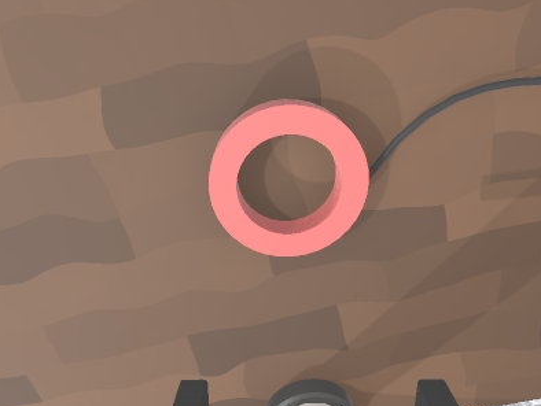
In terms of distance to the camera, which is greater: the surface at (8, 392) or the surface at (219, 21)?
the surface at (8, 392)
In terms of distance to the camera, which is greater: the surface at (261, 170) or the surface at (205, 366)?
the surface at (205, 366)
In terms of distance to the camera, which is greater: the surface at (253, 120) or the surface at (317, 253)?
the surface at (317, 253)
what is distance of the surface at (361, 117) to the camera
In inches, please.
12.2 in
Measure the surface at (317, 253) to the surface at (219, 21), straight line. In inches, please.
7.5 in
